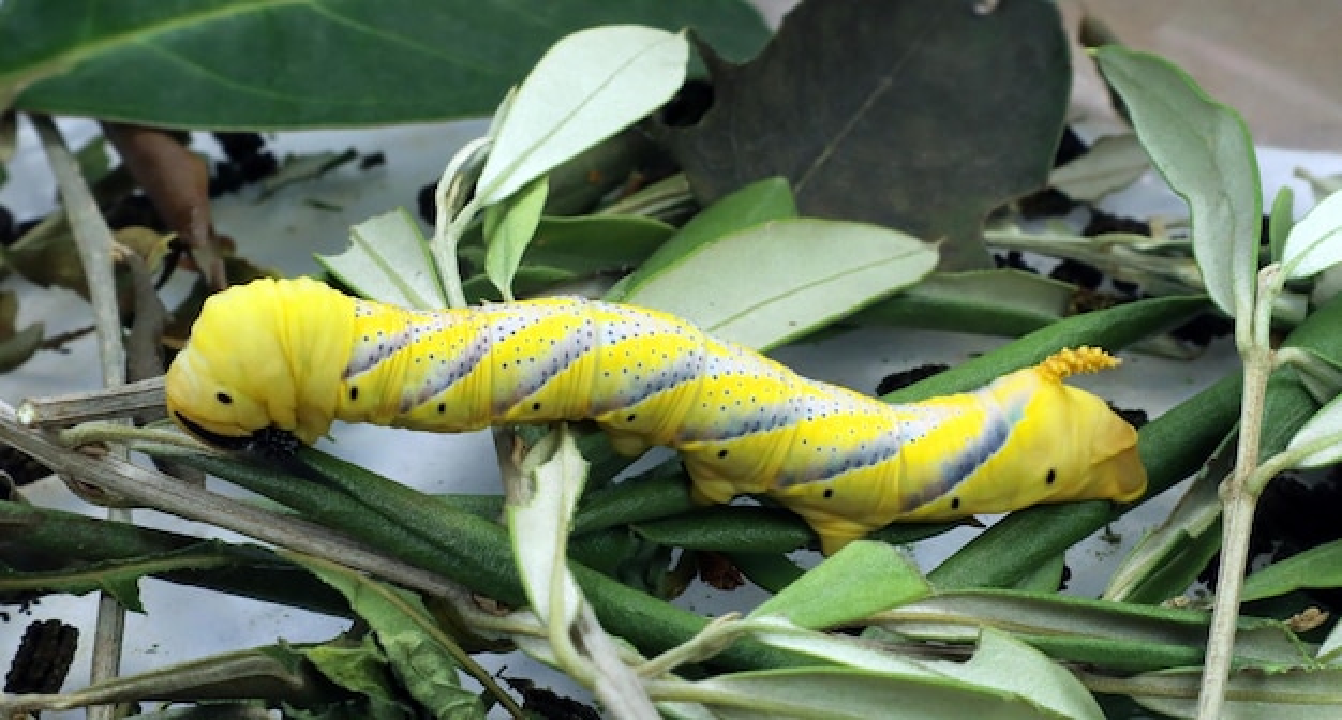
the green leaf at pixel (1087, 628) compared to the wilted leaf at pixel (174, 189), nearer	the green leaf
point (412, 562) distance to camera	9.6 inches
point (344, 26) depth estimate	12.8 inches
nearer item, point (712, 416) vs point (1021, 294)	point (712, 416)
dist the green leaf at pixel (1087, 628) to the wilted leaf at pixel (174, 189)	5.8 inches
